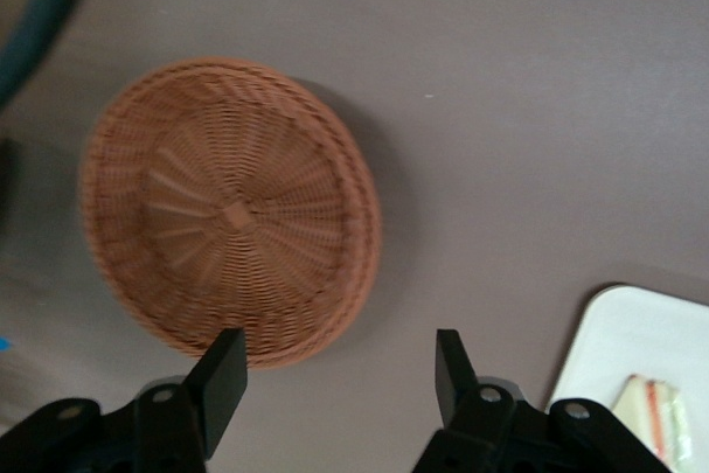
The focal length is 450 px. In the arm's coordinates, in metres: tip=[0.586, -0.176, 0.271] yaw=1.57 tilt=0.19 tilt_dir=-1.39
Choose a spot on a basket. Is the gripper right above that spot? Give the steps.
Basket: pixel (228, 204)
Spot straight below the gripper: (416, 197)
Offset right in the image ≈ -0.184 m
Offset up in the image ≈ -0.010 m
Image right, in the arm's axes = (cos(yaw), sin(yaw)) = (cos(1.57), sin(1.57)) = (0.001, 1.000)
Image up, in the arm's axes = (-sin(yaw), cos(yaw)) = (-1.000, 0.001)
Move = offset right × image right + offset up × image up = -0.184 × (0.001, 1.000) + (-0.010) × (-1.000, 0.001) = (0.010, -0.184) m
New position = tip + move = (0.586, -0.176) + (0.010, -0.184) = (0.596, -0.360) m
Length of the move = √(0.010² + (-0.184)²) = 0.184 m
Lined up (within 0.02 m)? 0.184 ≥ 0.02, so no
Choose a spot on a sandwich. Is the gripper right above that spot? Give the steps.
Sandwich: pixel (657, 414)
Spot straight below the gripper: (416, 197)
Offset right in the image ≈ 0.229 m
Offset up in the image ≈ -0.200 m
Image right, in the arm's axes = (cos(yaw), sin(yaw)) = (cos(1.57), sin(1.57)) = (0.001, 1.000)
Image up, in the arm's axes = (-sin(yaw), cos(yaw)) = (-1.000, 0.001)
Move = offset right × image right + offset up × image up = 0.229 × (0.001, 1.000) + (-0.200) × (-1.000, 0.001) = (0.200, 0.229) m
New position = tip + move = (0.586, -0.176) + (0.200, 0.229) = (0.786, 0.053) m
Length of the move = √(0.200² + 0.229²) = 0.304 m
Lined up (within 0.02 m)? 0.304 ≥ 0.02, so no
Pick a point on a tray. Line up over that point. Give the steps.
Tray: pixel (632, 345)
Spot straight below the gripper: (416, 197)
Offset right in the image ≈ 0.202 m
Offset up in the image ≈ -0.133 m
Image right, in the arm's axes = (cos(yaw), sin(yaw)) = (cos(1.57), sin(1.57)) = (0.001, 1.000)
Image up, in the arm's axes = (-sin(yaw), cos(yaw)) = (-1.000, 0.001)
Move = offset right × image right + offset up × image up = 0.202 × (0.001, 1.000) + (-0.133) × (-1.000, 0.001) = (0.133, 0.202) m
New position = tip + move = (0.586, -0.176) + (0.133, 0.202) = (0.719, 0.026) m
Length of the move = √(0.133² + 0.202²) = 0.242 m
Lined up before the move (within 0.02 m)? 0.242 ≥ 0.02, so no
